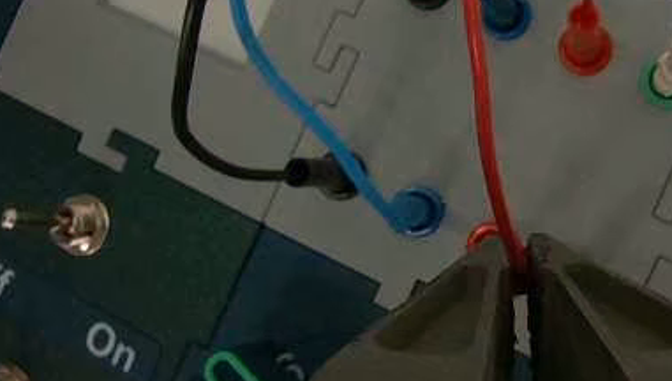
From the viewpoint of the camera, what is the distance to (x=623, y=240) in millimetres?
181

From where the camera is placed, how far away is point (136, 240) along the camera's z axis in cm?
22.7

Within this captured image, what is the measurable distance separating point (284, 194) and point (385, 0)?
6.0 cm

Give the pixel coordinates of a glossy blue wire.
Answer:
[240, 4]

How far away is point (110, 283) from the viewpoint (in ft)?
0.754

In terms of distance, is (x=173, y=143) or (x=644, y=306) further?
(x=173, y=143)

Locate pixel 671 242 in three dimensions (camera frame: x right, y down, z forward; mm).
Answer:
(84, 13, 177)

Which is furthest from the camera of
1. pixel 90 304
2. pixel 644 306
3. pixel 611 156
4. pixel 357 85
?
pixel 90 304

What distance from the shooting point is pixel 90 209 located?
0.230 metres

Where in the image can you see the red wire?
(478,64)

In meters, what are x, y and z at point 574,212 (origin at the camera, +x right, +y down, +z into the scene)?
(0.061, 0.006, 0.185)

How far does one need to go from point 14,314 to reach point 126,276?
3.7cm

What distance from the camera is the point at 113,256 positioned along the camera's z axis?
0.753ft

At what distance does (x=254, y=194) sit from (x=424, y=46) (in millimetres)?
62

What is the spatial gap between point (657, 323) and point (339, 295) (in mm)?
130

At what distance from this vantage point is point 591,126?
0.604 feet

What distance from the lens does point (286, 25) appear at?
213mm

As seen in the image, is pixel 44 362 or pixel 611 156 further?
pixel 44 362

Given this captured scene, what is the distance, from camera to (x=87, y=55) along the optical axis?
0.767 ft
